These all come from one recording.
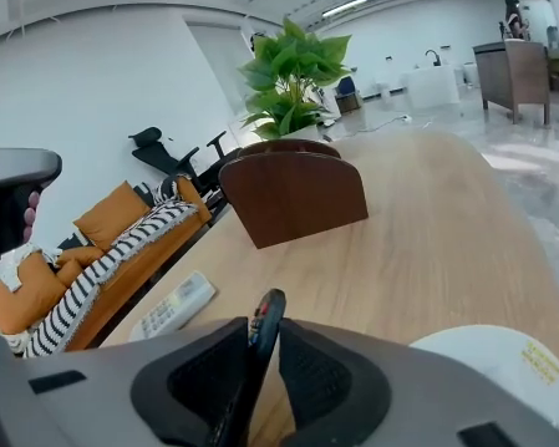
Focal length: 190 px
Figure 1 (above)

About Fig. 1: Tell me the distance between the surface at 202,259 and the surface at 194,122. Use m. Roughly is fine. 2.15
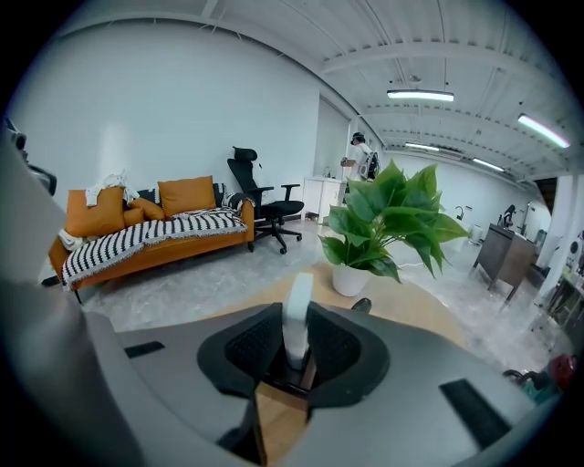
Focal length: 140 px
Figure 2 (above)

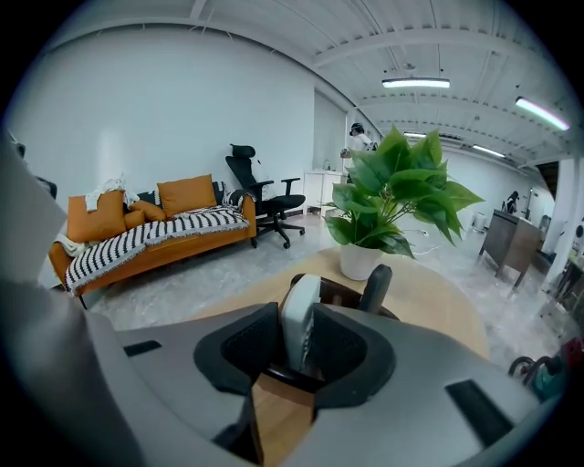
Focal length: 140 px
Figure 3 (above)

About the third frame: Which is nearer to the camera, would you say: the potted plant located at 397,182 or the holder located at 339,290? holder
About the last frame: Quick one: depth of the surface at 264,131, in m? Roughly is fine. 1.55
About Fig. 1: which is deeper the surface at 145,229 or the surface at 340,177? surface at 145,229
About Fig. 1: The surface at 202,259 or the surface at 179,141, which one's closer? surface at 202,259
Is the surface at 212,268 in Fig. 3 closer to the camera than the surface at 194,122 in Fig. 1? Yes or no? Yes.
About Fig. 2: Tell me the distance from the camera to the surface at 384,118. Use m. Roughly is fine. 2.77
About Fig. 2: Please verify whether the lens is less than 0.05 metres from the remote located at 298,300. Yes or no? No.
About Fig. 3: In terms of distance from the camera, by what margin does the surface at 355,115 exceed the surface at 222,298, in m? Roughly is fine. 2.13
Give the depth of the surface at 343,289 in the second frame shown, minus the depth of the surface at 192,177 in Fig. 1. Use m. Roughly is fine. -0.89
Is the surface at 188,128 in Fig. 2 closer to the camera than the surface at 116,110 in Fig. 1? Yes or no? Yes.
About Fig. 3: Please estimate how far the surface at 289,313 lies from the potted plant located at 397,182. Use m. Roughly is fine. 0.22
